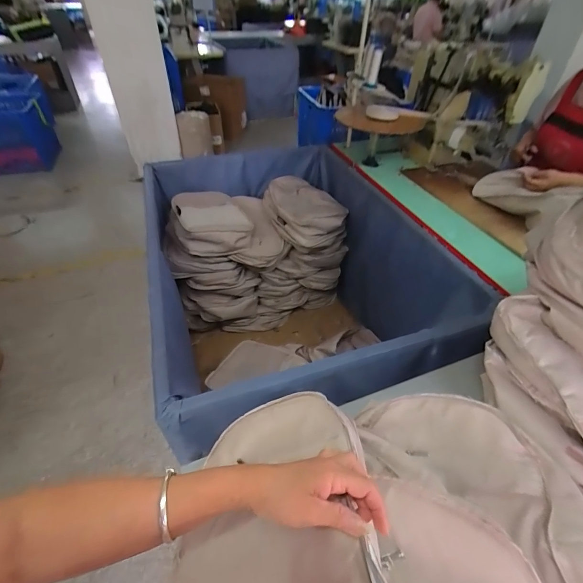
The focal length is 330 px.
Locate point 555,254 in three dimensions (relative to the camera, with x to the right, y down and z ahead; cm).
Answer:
(43.5, -6.0, 55.1)

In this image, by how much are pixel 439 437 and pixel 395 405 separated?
8.2 centimetres

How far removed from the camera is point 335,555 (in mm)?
326

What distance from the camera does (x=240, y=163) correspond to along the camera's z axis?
148.4 centimetres

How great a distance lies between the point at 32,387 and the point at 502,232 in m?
1.92

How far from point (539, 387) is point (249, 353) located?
0.98 metres

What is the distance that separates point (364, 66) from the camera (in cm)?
123.0

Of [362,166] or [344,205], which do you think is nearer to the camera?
[362,166]

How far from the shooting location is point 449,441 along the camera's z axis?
53.9cm

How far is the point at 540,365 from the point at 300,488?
435mm

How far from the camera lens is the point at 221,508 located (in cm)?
32.1

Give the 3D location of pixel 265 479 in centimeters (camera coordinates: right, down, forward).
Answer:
(-2.6, 18.6, 33.0)

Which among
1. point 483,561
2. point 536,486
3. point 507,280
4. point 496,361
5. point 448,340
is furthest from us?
point 507,280

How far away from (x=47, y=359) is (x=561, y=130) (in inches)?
88.28

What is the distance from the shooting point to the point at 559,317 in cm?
55.6

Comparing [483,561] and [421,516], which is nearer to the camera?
[483,561]

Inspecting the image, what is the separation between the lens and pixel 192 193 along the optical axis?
60.18 inches

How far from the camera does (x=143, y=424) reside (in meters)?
1.38

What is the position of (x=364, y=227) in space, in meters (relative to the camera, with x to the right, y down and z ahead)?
(0.315, -0.274, 1.433)

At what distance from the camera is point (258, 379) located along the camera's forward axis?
68.5cm

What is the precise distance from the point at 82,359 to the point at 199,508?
145.6cm

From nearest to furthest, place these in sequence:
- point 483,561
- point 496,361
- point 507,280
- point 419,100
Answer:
point 483,561
point 496,361
point 507,280
point 419,100

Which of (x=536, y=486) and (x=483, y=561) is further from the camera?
(x=536, y=486)
